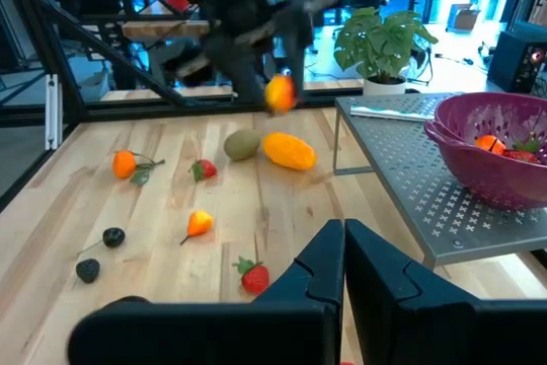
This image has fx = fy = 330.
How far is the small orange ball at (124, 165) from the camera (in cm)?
55.0
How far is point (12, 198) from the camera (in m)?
0.505
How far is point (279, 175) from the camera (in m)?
0.570
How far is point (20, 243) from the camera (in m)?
0.429
